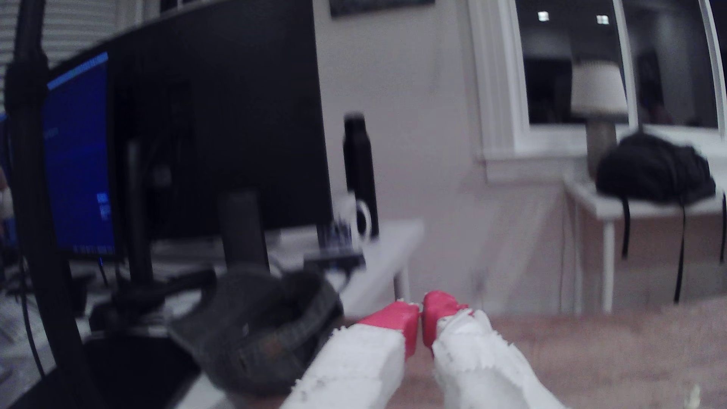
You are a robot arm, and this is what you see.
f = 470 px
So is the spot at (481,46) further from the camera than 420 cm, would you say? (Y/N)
N

